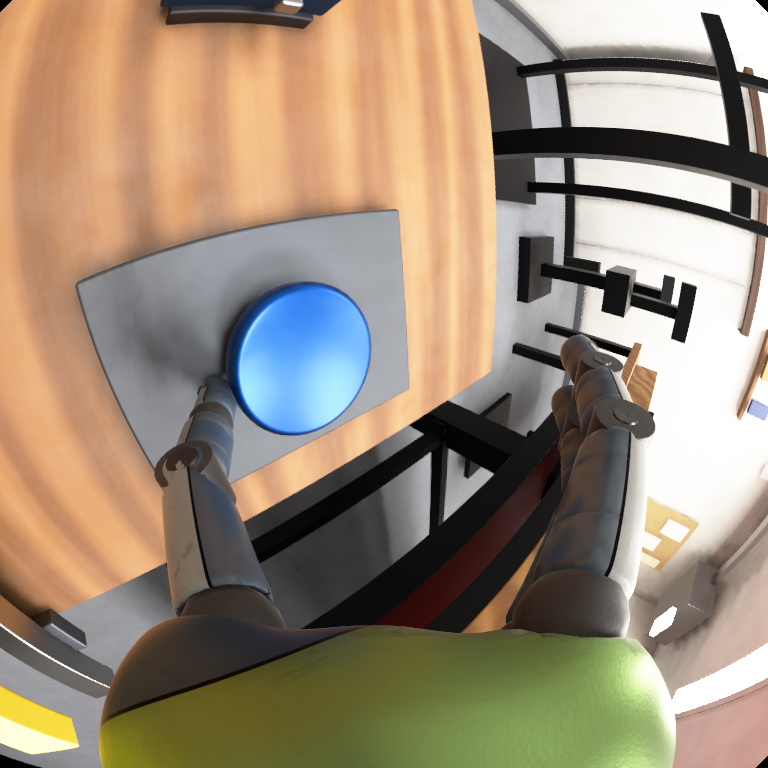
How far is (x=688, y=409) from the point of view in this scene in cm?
209.9

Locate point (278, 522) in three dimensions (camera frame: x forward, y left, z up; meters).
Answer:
(1.143, 0.416, -0.546)

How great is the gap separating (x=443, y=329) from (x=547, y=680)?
0.26m

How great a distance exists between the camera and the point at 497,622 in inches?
8.63

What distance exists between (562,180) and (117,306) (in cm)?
273.6

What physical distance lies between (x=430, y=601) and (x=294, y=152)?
0.74 meters

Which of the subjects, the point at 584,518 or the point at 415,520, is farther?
the point at 415,520

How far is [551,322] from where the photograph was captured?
7.715 feet

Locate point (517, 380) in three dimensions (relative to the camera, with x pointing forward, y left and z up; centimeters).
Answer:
(219.7, -96.6, 2.5)

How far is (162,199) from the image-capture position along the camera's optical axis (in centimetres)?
10.4

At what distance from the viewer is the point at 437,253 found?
231 millimetres

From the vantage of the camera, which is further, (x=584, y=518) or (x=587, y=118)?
(x=587, y=118)

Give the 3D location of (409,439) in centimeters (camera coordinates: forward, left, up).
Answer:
(152.6, -12.2, -26.6)

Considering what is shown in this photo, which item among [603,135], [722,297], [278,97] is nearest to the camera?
[278,97]

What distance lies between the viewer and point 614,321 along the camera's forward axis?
2.50m

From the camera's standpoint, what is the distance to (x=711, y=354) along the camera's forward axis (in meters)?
1.78

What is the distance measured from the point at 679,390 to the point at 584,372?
134.44 inches

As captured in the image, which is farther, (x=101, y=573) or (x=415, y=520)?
(x=415, y=520)

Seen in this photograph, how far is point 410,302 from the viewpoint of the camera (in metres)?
0.23

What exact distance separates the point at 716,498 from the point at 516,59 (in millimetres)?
4221

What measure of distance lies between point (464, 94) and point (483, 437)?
3.318 feet

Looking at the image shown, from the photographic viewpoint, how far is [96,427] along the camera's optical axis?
0.11 m

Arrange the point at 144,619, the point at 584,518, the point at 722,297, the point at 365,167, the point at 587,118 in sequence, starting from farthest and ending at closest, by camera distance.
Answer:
the point at 587,118 → the point at 722,297 → the point at 144,619 → the point at 365,167 → the point at 584,518
